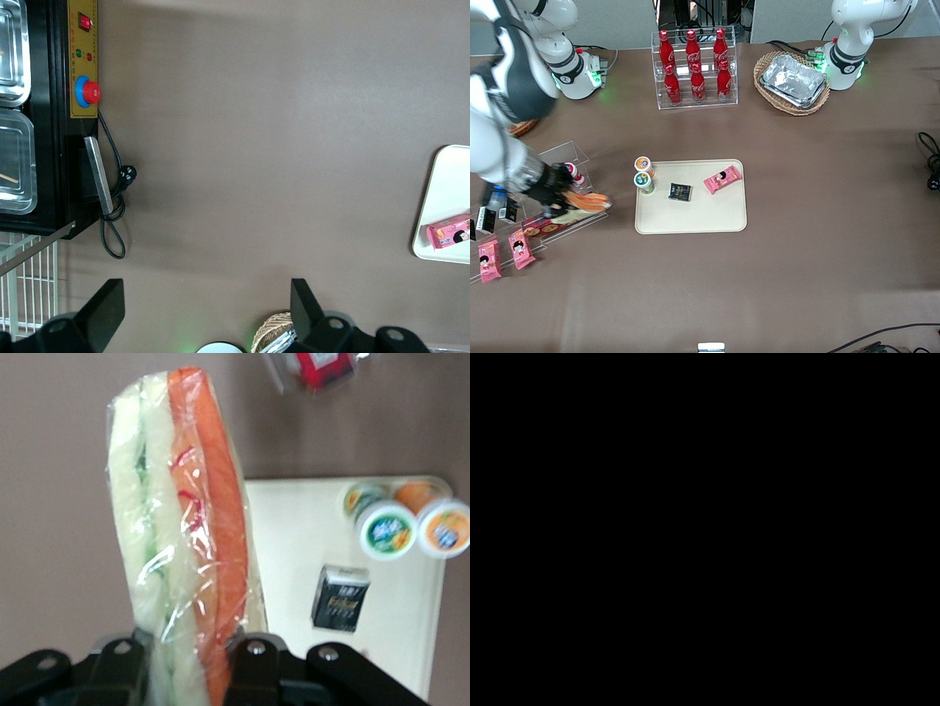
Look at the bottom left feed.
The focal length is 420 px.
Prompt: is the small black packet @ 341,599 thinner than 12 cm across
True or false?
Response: True.

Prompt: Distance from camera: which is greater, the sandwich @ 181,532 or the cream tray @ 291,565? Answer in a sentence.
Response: The farther one is the cream tray.

